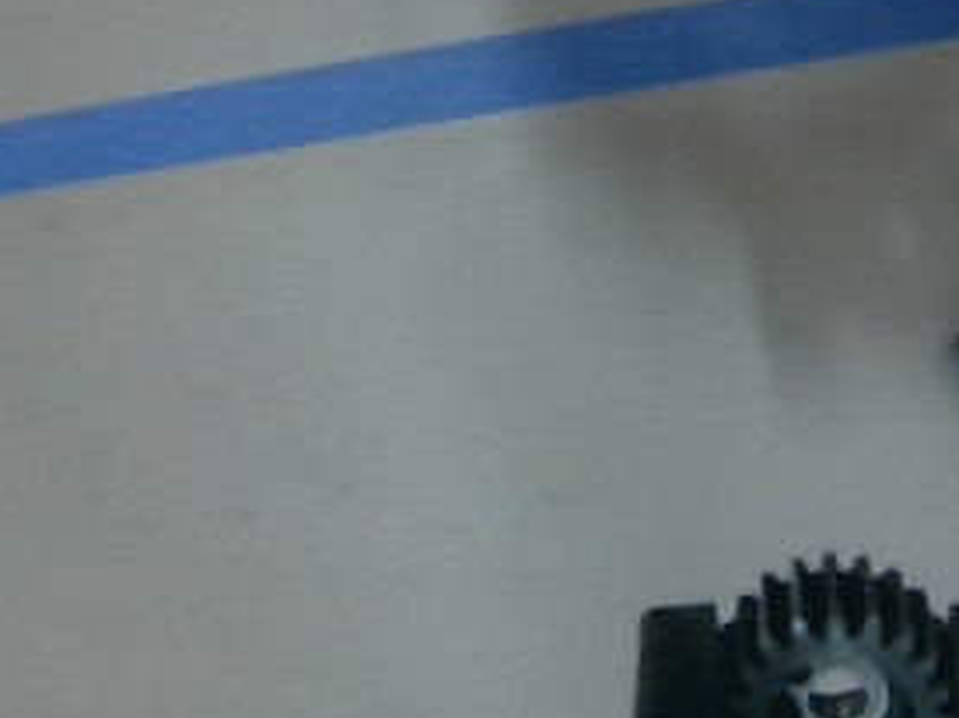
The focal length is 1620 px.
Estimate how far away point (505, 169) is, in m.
0.211
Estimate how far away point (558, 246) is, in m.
0.213
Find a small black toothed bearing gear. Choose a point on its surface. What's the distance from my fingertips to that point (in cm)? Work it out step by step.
Where the fingertips would meet: pixel (831, 708), depth ~ 16.0 cm
Small black toothed bearing gear: pixel (841, 705), depth ~ 14.2 cm
Ahead = object depth - fingertip depth = 14.2 - 16.0 = -1.8 cm
Right of the fingertips ~ -0.1 cm
Down from the fingertips ~ -0.7 cm
Distance = sqrt(ahead**2 + right**2 + down**2) = sqrt((-1.8)**2 + (-0.1)**2 + (-0.7)**2) = 1.9 cm
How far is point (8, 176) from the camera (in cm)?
21.9
